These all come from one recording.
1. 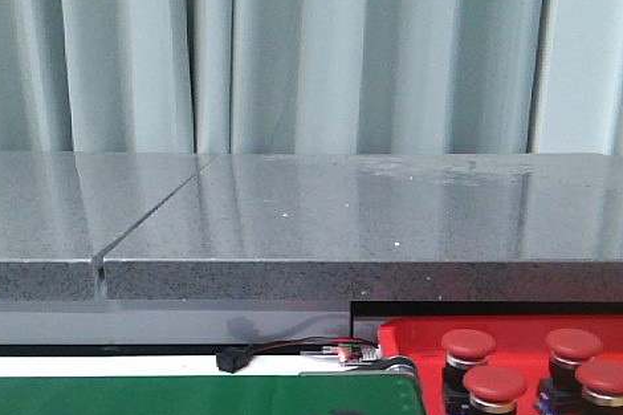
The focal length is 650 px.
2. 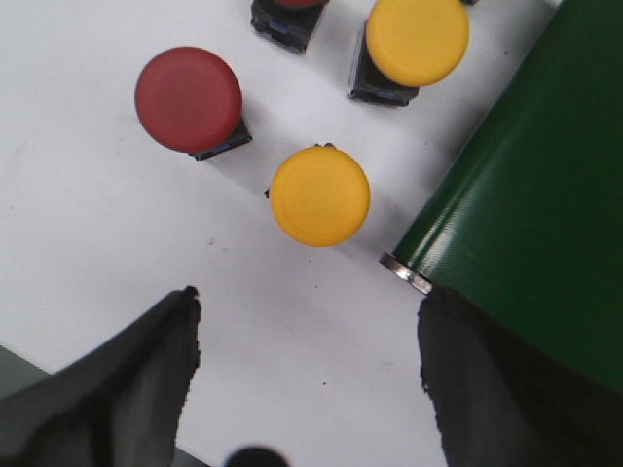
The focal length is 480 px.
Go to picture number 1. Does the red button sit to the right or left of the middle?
right
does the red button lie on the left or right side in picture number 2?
left
